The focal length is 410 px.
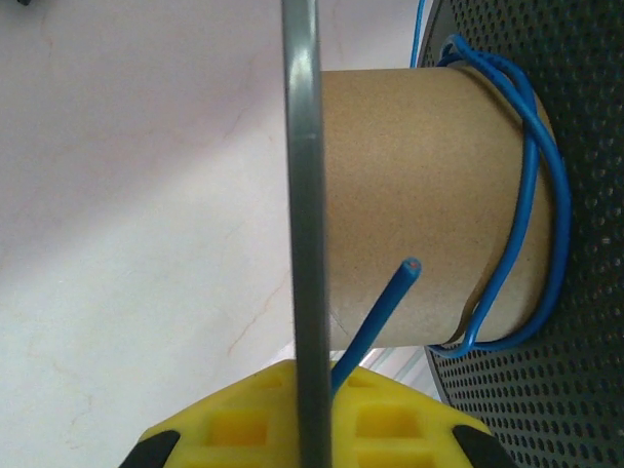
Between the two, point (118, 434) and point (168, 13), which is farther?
point (168, 13)

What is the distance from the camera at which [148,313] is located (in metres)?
0.321

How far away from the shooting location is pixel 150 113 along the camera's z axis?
13.34 inches

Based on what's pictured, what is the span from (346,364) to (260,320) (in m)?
0.300

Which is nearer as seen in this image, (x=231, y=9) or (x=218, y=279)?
(x=218, y=279)

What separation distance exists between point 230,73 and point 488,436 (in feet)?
1.231

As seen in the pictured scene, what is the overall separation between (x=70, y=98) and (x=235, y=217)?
159 mm

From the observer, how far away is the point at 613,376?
8.4 centimetres

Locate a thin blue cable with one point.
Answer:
(377, 317)

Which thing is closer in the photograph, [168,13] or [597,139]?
[597,139]

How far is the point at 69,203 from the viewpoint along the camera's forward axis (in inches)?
12.01

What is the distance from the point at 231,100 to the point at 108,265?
7.10 inches

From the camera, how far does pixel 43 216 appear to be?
0.297m

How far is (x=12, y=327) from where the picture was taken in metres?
0.281

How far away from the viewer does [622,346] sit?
81mm

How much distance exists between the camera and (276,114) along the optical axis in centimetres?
39.0

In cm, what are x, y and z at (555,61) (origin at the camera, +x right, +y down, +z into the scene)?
(6.0, -4.3, 9.9)

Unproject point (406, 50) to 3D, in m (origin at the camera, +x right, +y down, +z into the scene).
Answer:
(0.112, -0.215, 0.472)
